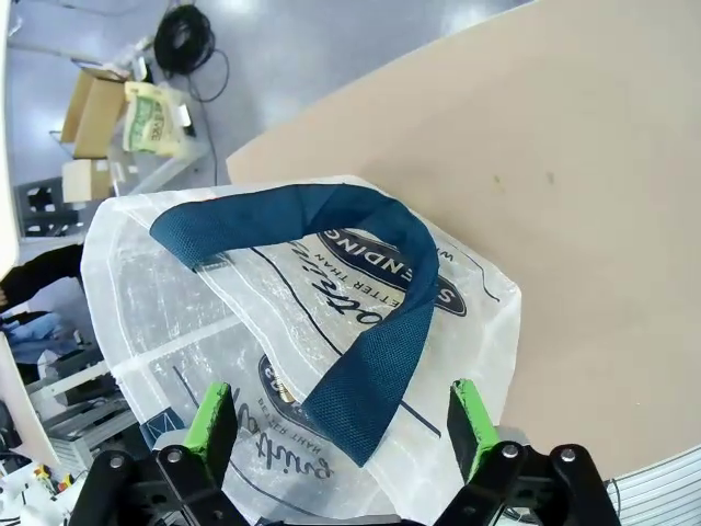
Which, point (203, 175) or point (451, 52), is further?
point (203, 175)

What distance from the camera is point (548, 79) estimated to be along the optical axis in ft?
1.162

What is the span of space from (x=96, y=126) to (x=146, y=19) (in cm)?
62.4

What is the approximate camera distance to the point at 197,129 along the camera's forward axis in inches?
61.57

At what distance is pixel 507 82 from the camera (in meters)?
0.372

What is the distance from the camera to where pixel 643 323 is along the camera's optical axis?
0.354 meters

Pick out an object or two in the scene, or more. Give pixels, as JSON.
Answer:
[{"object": "bag", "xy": [197, 318]}]

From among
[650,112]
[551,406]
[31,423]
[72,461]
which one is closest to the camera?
[650,112]

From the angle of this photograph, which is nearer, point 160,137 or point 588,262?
point 588,262

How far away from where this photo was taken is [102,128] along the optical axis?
4.805 feet

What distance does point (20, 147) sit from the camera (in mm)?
1929

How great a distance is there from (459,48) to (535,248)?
0.772 ft

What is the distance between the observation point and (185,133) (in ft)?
4.884

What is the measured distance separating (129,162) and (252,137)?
2.044 feet

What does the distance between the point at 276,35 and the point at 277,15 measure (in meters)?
0.095

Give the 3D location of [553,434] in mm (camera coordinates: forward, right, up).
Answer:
(414, 250, -204)

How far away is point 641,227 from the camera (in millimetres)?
341

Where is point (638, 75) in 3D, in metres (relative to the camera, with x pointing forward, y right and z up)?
(0.310, 0.311, 0.209)
